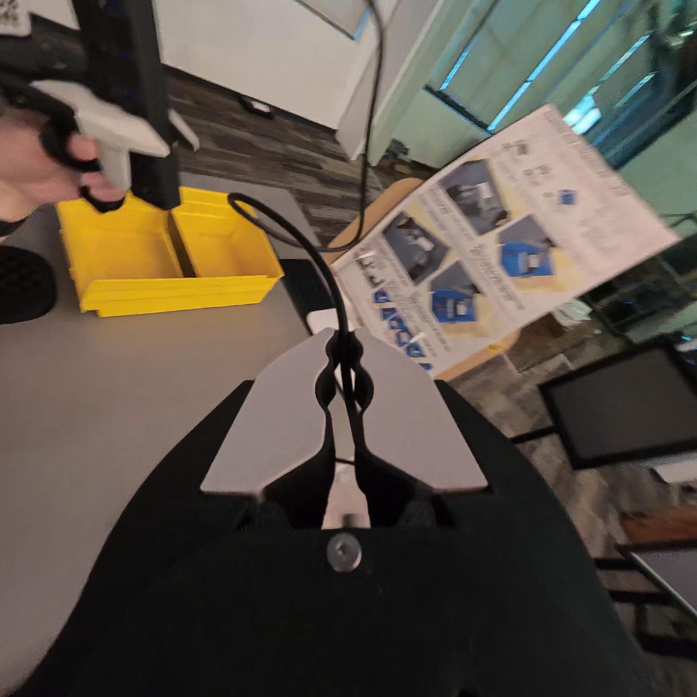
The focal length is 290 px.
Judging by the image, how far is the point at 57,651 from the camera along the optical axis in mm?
43

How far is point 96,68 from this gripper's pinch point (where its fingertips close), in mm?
265

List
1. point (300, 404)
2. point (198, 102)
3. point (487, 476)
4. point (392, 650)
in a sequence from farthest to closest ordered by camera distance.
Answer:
1. point (198, 102)
2. point (300, 404)
3. point (487, 476)
4. point (392, 650)

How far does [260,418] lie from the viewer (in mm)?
82

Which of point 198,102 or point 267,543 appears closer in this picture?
point 267,543

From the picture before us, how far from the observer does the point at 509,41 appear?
3.445m

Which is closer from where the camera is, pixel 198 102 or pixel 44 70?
pixel 44 70

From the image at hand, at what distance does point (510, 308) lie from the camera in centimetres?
42.9

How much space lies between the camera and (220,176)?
1.910 meters

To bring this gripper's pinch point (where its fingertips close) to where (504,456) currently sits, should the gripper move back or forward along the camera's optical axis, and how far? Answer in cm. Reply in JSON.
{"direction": "back", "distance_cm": 7.4}

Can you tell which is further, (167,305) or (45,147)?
(167,305)

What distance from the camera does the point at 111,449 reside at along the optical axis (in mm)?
381

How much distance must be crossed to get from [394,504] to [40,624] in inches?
17.65

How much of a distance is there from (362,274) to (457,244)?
0.169 meters

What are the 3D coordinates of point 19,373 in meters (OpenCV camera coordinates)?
(-0.417, 0.032, 0.371)

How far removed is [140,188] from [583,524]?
9.343 feet

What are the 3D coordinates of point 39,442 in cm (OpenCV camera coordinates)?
(-37.1, 11.3, 35.0)

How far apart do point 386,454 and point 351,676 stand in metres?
0.039

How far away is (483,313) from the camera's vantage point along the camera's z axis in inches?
17.54

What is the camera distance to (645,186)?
4791 millimetres

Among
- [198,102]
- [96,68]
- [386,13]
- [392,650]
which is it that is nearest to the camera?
[392,650]

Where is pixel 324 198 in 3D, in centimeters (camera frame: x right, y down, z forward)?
(-20.3, -125.8, 245.7)

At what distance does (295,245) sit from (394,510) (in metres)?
0.777

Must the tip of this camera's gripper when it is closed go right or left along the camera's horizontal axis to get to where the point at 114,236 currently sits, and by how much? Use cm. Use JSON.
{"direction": "left", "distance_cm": 42.1}

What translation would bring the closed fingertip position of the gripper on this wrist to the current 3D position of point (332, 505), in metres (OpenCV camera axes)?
(-0.025, 0.271, 0.346)

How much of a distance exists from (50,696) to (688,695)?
10.738 ft

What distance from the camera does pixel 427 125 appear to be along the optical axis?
3.817m
